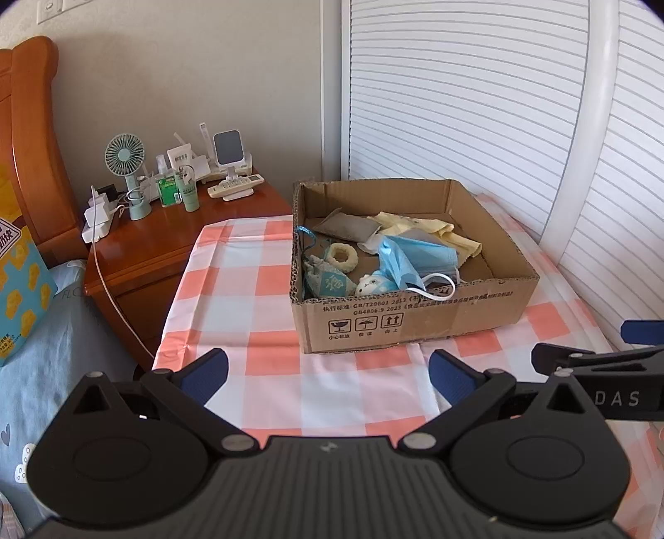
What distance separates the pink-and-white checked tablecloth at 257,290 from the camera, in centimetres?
37.8

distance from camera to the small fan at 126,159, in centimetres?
56.7

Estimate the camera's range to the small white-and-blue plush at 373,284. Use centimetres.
29.7

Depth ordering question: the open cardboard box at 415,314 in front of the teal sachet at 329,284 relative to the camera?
yes

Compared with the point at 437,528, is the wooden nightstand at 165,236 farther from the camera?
yes

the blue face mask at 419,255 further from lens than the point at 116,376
no

